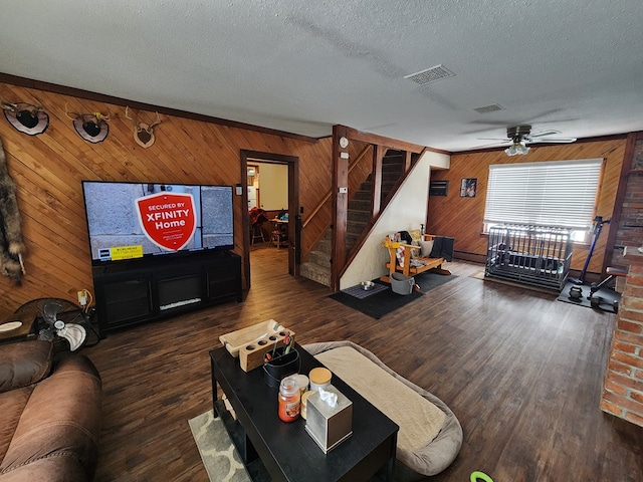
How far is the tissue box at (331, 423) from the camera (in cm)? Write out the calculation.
Opposite edges: (328, 384), (328, 452)
Real size ≈ 28.0 cm
Size in pixels = 452 - 384 = 68 px
Focal length ≈ 270 px
Distance = focal length × real size / size in pixels = 270 × 28.0 / 68 = 111.2 cm
